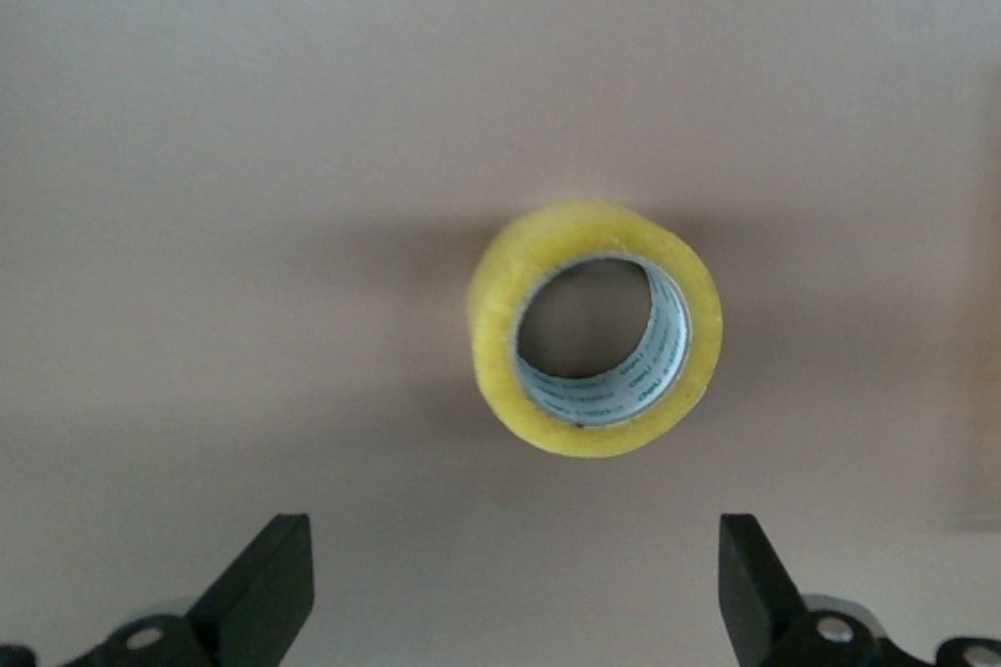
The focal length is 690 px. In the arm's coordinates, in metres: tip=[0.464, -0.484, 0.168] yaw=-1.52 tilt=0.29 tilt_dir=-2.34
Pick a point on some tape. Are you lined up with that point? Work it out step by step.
Tape: pixel (598, 329)
Where the gripper would land: (471, 324)
Offset right in the picture: about 0.065 m
Offset up in the picture: about -0.023 m
Picture right, in the arm's axes = (cos(yaw), sin(yaw)) = (cos(-1.52), sin(-1.52)) = (0.051, -0.999)
Picture up, in the arm's axes = (-sin(yaw), cos(yaw)) = (0.999, 0.051)
Move = offset right * picture right + offset up * picture up = 0.065 * (0.051, -0.999) + (-0.023) * (0.999, 0.051) = (-0.020, -0.066) m
Goal = tip + move = (0.464, -0.484) + (-0.020, -0.066) = (0.444, -0.550) m
Distance to move = sqrt((-0.020)^2 + (-0.066)^2) = 0.069 m
Lined up (within 0.02 m)? 0.069 >= 0.02, so no
